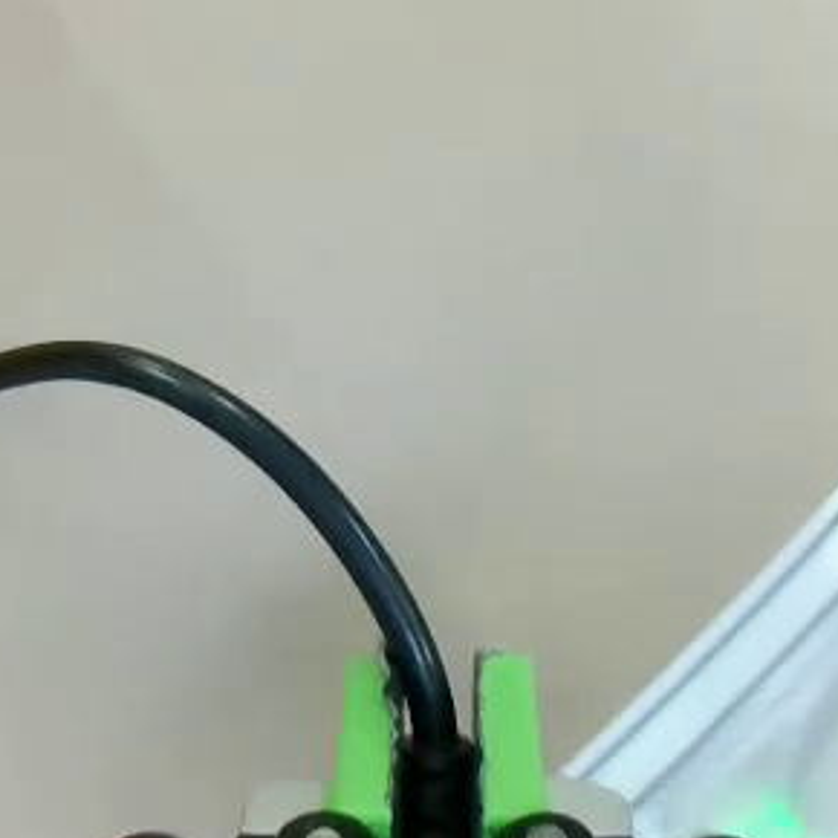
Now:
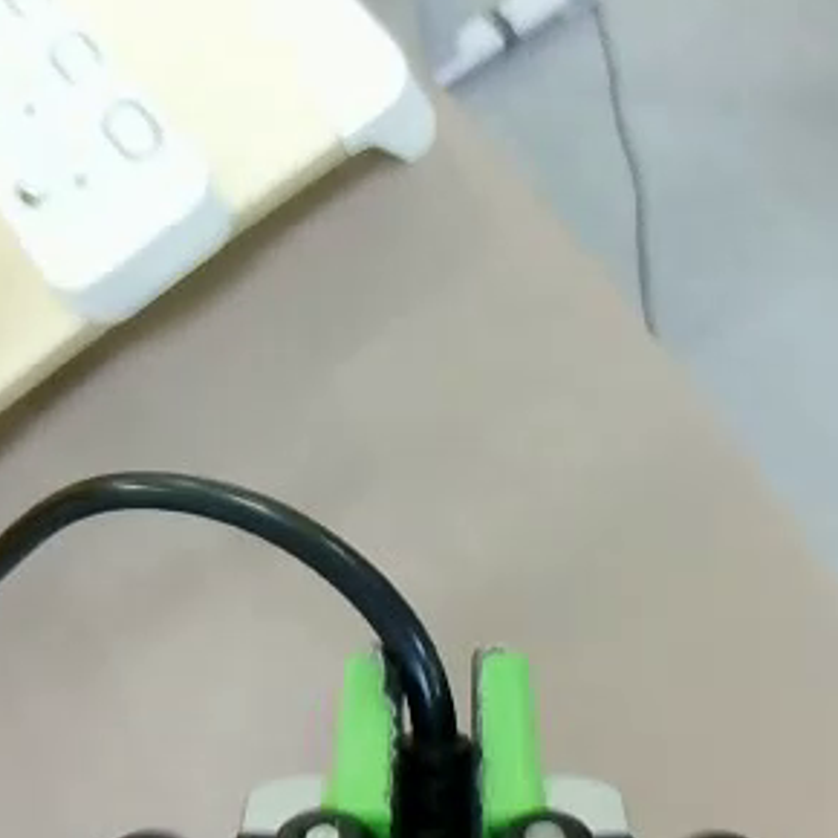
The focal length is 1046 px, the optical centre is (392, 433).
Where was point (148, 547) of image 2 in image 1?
out of view
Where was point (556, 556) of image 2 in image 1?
out of view
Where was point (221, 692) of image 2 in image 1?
[214, 34]
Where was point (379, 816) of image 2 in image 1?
on the gripper
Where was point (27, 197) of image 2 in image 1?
out of view
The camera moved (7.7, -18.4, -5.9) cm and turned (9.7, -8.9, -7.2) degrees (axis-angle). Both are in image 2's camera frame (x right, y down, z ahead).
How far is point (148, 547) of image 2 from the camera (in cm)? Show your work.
Same point in image 1: out of view, so can't triangulate
Estimated depth ≈ 42.5 cm
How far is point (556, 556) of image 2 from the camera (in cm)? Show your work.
Same point in image 1: out of view, so can't triangulate
Estimated depth ≈ 41.4 cm
